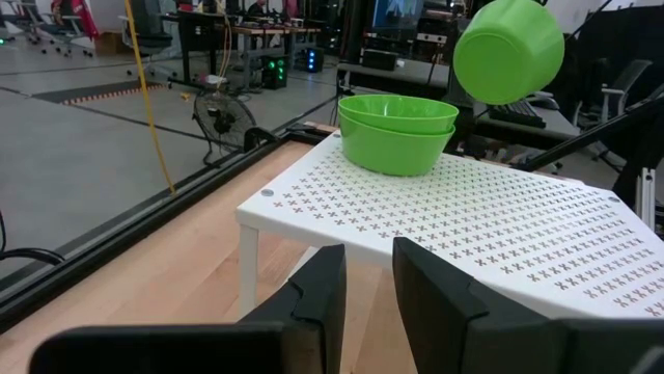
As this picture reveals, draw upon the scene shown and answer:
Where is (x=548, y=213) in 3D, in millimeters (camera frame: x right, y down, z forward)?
(179, 19, 279)

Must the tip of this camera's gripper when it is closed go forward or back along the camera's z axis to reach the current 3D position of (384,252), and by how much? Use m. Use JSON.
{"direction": "forward", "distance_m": 0.094}

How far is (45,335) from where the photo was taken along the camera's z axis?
1.001 feet

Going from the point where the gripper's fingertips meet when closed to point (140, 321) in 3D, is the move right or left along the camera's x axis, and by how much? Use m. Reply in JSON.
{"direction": "left", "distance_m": 0.204}

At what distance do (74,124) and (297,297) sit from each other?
3.453 meters

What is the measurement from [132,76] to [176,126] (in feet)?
5.591

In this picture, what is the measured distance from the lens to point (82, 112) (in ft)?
9.790

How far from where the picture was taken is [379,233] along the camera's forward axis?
0.220 meters

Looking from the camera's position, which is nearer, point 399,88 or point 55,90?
point 399,88

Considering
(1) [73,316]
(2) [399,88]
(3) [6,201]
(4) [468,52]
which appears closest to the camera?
(1) [73,316]

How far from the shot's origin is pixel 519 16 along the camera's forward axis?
0.437m

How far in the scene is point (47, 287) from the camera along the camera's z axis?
338mm

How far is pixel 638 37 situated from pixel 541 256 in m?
2.668

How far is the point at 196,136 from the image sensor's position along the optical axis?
2.781 m

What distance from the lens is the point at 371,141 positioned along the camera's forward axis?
30.5 centimetres

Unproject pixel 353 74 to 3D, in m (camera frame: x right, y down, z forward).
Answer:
(0.068, -0.427, 1.236)

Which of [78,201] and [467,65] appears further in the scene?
[78,201]

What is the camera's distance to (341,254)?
0.093 metres

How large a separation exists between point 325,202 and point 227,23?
12.240ft

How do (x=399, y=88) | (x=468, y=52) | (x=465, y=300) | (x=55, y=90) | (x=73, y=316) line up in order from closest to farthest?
(x=465, y=300) < (x=73, y=316) < (x=468, y=52) < (x=399, y=88) < (x=55, y=90)

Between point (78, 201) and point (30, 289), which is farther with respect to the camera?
point (78, 201)

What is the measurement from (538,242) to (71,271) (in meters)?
0.450

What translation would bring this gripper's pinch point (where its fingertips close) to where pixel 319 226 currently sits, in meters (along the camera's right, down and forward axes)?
(-0.020, 0.004, 0.104)

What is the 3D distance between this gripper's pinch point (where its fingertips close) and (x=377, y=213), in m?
0.134

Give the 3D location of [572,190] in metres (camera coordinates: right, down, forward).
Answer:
(0.234, 0.000, 0.328)

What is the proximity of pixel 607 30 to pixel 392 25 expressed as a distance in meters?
1.717

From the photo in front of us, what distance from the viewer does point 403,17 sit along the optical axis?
1.370 meters
